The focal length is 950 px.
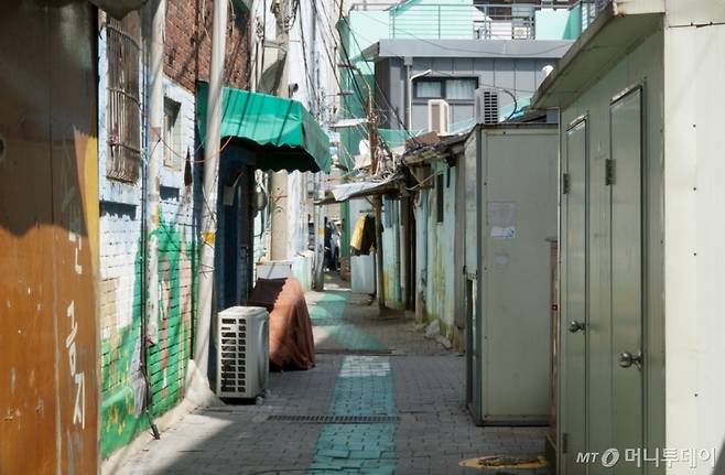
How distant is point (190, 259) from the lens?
31.8 feet

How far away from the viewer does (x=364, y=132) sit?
33.3 m

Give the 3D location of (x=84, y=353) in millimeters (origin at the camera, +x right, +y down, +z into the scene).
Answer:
(-1429, 594, 4902)

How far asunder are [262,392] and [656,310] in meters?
7.21

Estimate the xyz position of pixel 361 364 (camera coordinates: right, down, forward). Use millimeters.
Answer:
(-8, 1832, 13797)

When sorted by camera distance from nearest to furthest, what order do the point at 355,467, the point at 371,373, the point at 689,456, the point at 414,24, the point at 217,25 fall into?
1. the point at 689,456
2. the point at 355,467
3. the point at 217,25
4. the point at 371,373
5. the point at 414,24

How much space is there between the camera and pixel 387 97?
29656 mm

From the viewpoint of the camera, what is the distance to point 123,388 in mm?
7297

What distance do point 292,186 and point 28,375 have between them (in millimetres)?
21893

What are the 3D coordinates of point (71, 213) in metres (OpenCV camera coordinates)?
(-1.44, -0.12, 4.72)

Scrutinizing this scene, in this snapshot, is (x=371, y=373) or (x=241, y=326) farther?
(x=371, y=373)

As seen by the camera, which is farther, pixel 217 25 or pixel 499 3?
pixel 499 3

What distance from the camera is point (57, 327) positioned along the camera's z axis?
443 centimetres

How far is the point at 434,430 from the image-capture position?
8.80m

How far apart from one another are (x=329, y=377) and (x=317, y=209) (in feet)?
63.4

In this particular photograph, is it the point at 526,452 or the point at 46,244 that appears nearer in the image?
the point at 46,244

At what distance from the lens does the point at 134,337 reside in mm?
7703

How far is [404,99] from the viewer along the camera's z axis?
2948 centimetres

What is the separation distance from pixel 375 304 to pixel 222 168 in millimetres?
13583

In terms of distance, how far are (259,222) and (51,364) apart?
44.0 feet

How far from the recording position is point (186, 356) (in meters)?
9.57

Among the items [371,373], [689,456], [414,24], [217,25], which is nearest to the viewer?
[689,456]

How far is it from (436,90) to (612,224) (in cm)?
2532
